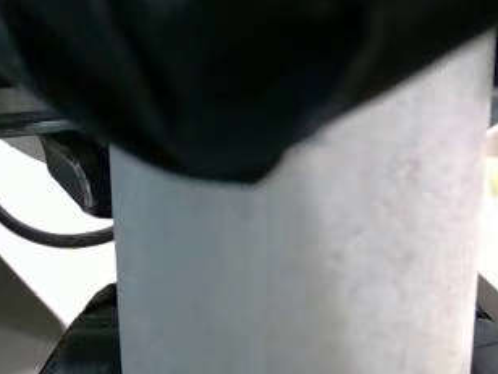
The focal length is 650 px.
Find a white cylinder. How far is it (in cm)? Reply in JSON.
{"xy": [299, 303], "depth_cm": 5.5}
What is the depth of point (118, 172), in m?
0.063
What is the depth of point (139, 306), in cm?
6.2
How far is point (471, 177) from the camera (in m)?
0.058
